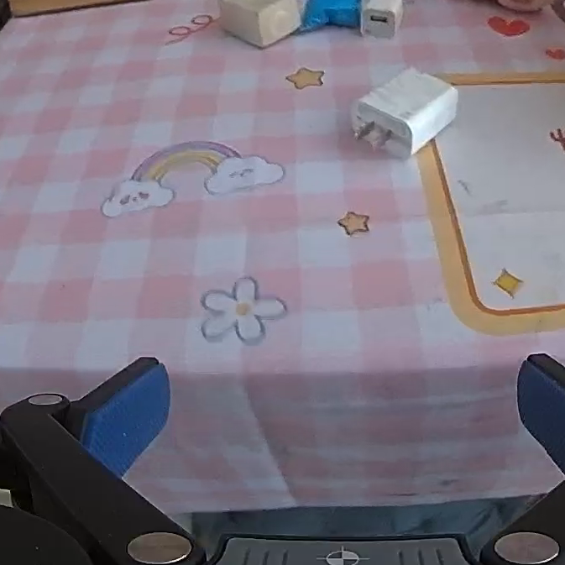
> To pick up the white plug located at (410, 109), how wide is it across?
5.9 cm.
